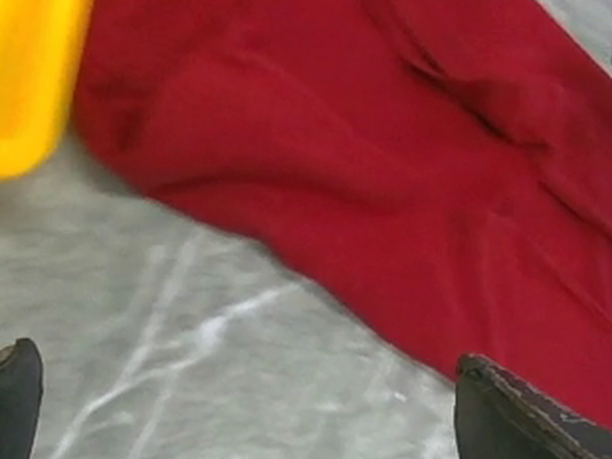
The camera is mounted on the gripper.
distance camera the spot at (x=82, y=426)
31.6 cm
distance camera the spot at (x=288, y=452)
37.3 cm
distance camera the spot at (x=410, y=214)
42.6 cm
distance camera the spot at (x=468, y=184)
45.2 cm
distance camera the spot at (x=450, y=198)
44.4 cm
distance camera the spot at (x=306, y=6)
40.1 cm
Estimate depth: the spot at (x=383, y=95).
42.3 cm
